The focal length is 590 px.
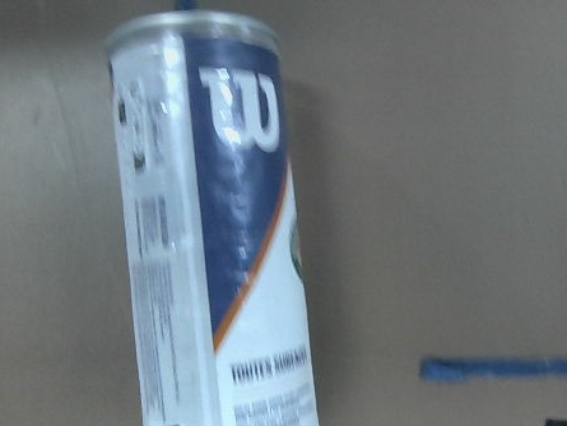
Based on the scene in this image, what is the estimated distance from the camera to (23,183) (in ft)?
1.001

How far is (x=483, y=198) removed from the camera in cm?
30.5

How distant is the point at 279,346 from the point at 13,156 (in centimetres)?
17.2

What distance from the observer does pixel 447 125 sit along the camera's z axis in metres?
0.306

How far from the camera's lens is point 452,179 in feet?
1.001

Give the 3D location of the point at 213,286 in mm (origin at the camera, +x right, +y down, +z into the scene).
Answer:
(-27, 28, 230)

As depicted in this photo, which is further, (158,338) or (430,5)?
(430,5)

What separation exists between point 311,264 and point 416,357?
0.073 metres

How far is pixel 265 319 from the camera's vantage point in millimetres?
235

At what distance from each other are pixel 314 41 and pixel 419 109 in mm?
66

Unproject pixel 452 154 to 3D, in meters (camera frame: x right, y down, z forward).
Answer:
(0.089, -0.031, 0.305)

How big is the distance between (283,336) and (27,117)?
176 mm

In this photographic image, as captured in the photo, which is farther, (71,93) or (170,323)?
(71,93)

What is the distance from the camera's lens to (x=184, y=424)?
230mm

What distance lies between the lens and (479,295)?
0.302 m

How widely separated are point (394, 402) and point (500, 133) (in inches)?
5.96

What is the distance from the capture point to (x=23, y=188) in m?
0.305

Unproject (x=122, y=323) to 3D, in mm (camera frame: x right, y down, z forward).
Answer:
(-81, 56, 302)

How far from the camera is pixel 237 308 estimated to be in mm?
231

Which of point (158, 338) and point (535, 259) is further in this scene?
point (535, 259)

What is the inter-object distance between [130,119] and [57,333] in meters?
0.127
